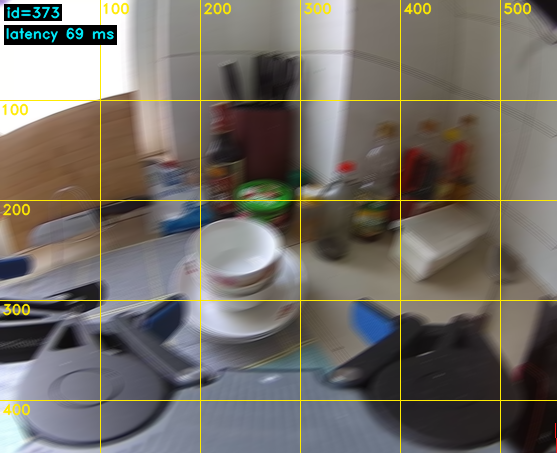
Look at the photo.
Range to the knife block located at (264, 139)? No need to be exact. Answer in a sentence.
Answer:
The knife block located at (264, 139) is at a depth of 508 millimeters.
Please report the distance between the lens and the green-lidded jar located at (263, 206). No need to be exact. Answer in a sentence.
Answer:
The green-lidded jar located at (263, 206) lies at roughly 465 millimeters from the camera.
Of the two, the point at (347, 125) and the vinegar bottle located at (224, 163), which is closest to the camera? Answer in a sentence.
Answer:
When the point at (347, 125) and the vinegar bottle located at (224, 163) are compared by distance to the camera, the closer is the point at (347, 125).
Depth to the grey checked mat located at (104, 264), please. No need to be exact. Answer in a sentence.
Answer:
The distance between the camera and the grey checked mat located at (104, 264) comes out to 431 millimeters.
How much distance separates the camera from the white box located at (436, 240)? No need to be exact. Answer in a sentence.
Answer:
From where the picture was taken, the white box located at (436, 240) is about 385 millimeters away.
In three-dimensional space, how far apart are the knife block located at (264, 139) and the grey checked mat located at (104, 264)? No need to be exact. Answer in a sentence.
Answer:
distance from the knife block located at (264, 139) to the grey checked mat located at (104, 264) is roughly 411 millimeters
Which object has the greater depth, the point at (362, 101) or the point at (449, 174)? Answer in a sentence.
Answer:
Between the point at (362, 101) and the point at (449, 174), the more distant from the lens is the point at (449, 174).
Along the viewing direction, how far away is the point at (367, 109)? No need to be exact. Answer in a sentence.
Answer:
In this image, the depth of the point at (367, 109) is roughly 401 millimeters.
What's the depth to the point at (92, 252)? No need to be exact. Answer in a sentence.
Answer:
The distance between the camera and the point at (92, 252) comes out to 457 millimeters.
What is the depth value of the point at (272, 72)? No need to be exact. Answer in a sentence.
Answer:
The depth of the point at (272, 72) is 475 millimeters.
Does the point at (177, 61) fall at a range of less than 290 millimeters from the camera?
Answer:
No.
